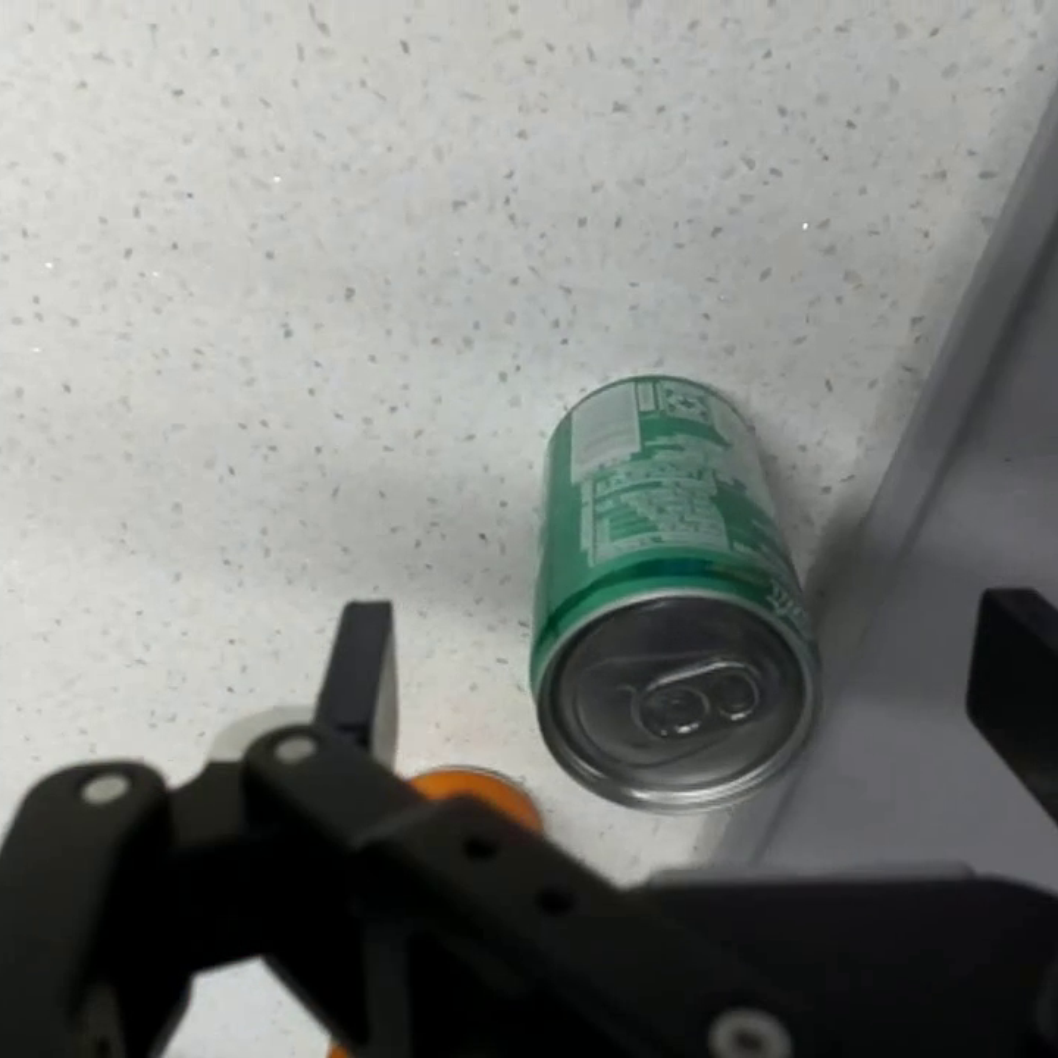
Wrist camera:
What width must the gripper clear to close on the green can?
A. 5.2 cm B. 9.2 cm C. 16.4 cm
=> A.
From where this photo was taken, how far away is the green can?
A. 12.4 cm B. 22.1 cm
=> B.
